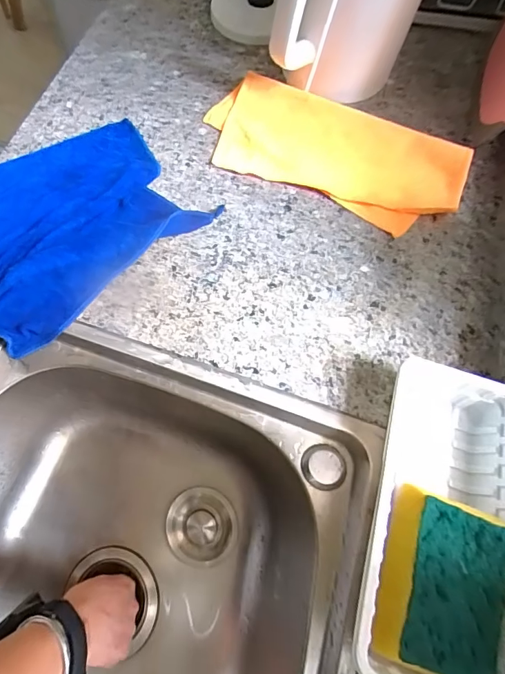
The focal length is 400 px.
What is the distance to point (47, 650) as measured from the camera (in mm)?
324

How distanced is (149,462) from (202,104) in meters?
0.47

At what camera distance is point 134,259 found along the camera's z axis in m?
0.41

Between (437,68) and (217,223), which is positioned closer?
(217,223)

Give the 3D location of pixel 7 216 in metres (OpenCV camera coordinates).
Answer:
(-0.284, -0.139, 0.406)

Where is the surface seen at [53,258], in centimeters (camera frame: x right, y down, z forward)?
(-21.5, -8.4, 39.0)

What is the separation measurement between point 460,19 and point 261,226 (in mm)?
398

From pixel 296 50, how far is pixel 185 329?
0.35m

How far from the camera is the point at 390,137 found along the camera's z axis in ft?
1.59

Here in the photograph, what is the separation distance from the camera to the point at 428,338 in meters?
0.43

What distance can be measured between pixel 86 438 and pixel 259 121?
466 mm

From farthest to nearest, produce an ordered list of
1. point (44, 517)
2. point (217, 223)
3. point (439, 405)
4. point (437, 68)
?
point (437, 68), point (44, 517), point (217, 223), point (439, 405)

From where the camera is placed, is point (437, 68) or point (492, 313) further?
point (437, 68)

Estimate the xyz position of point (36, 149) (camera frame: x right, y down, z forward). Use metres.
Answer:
(-0.272, -0.234, 0.443)

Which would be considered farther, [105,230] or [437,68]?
[437,68]

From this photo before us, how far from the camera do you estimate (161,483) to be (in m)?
0.53

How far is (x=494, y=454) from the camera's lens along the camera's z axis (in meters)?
0.37

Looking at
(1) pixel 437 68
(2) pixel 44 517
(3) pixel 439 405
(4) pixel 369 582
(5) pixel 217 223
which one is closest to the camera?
(4) pixel 369 582

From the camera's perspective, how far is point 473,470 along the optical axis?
38.3 centimetres

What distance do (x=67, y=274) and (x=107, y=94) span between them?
0.27m

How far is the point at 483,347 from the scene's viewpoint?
0.43 m

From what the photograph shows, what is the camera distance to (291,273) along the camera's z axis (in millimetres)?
431

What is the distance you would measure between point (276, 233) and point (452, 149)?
215 mm
